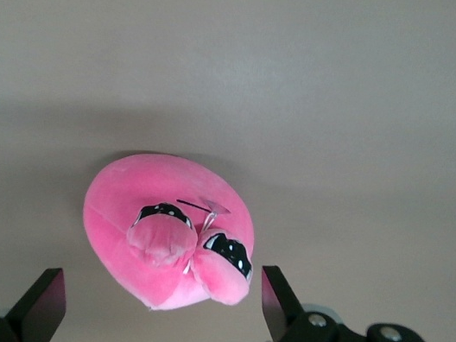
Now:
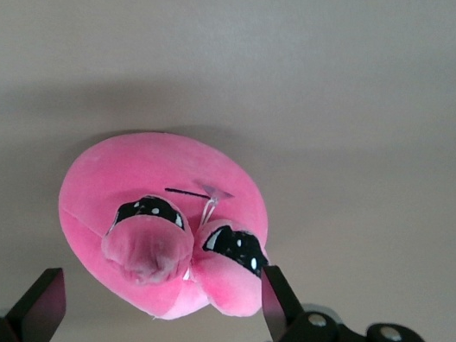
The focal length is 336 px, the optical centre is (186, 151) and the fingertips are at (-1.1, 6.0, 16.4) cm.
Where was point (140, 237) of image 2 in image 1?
[160, 229]
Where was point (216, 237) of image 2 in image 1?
[214, 240]
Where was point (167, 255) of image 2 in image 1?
[179, 244]
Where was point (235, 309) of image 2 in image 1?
[223, 295]
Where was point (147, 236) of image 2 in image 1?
[165, 229]
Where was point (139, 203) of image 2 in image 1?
[159, 206]
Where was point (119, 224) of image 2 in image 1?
[143, 219]
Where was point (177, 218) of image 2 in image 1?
[187, 221]
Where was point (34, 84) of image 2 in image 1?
[74, 103]
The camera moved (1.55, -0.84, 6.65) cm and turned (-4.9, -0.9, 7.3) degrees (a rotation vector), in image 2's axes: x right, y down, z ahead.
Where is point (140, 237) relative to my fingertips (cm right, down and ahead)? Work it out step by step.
Match in image 1: (160, 229)
Lens distortion: small
With the camera's turn undone = (160, 229) rotated by (4.9, 0.9, -7.3) degrees = (174, 202)
Shift in y = 202 − 237 = -35 px
Pixels from centre = 202 − 151 = 51 px
Depth = (focal length × move down − pixels from centre × move ahead) ÷ shift = (336 × (-0.84) − 51 × 6.65) ÷ (-35) = (-282.24 − 339.15) ÷ (-35) = -621.39 ÷ (-35) = 17.8 cm
Right of the camera = (x − centre x) × depth ÷ focal length = (140 − 186) × 17.8 ÷ 336 = -2.4 cm
Down from the camera = (y − centre y) × depth ÷ focal length = (237 − 151) × 17.8 ÷ 336 = 4.6 cm
Offset = (right, down, depth) − fingertips = (-2.4, 4.6, 17.8) − (-1.1, 6.0, 16.4) = (-1.3, -1.4, 1.4) cm
Between the fingers? maybe
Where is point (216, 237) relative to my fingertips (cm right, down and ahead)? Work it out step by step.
Match in image 1: (214, 240)
Lens distortion: small
With the camera's turn undone = (214, 240) rotated by (4.9, 0.9, -7.3) degrees = (228, 206)
Shift in y = 206 − 237 = -31 px
Pixels from centre = 206 − 151 = 55 px
Depth = (focal length × move down − pixels from centre × move ahead) ÷ shift = (336 × (-0.84) − 55 × 6.65) ÷ (-31) = (-282.24 − 365.75) ÷ (-31) = -647.99 ÷ (-31) = 20.9 cm
Right of the camera = (x − centre x) × depth ÷ focal length = (216 − 186) × 20.9 ÷ 336 = 1.9 cm
Down from the camera = (y − centre y) × depth ÷ focal length = (237 − 151) × 20.9 ÷ 336 = 5.3 cm
Offset = (right, down, depth) − fingertips = (1.9, 5.3, 20.9) − (-1.1, 6.0, 16.4) = (3.0, -0.7, 4.5) cm
Between the fingers? no
